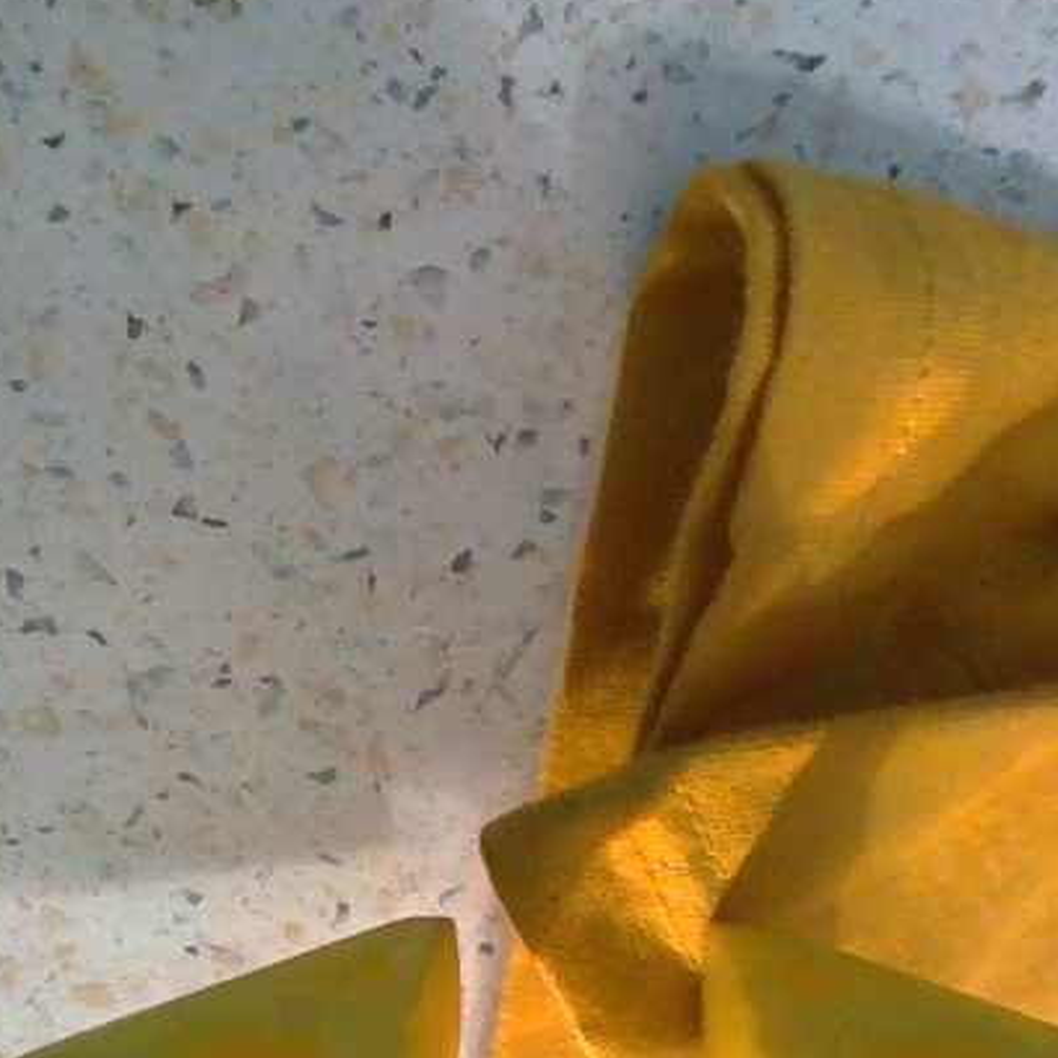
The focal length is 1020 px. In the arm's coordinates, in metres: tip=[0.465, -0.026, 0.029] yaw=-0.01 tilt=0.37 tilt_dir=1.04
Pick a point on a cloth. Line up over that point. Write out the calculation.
Cloth: at (983, 656)
Spot straight below the gripper: (577, 975)
Gap right in the image ~ 0.042 m
Gap up in the image ~ 0.027 m
Image right, in the arm's axes = (cos(yaw), sin(yaw)) = (cos(-0.01), sin(-0.01)) = (1.000, -0.010)
Image up, in the arm's axes = (-sin(yaw), cos(yaw)) = (0.010, 1.000)
Move = gap right * image right + gap up * image up = 0.042 * (1.000, -0.010) + 0.027 * (0.010, 1.000) = (0.042, 0.027) m
Target = tip + move = (0.465, -0.026) + (0.042, 0.027) = (0.507, 0.001) m
Length of the move = sqrt(0.042**2 + 0.027**2) = 0.050 m
Already lined up (within 0.02 m)? 0.050 >= 0.02, so no
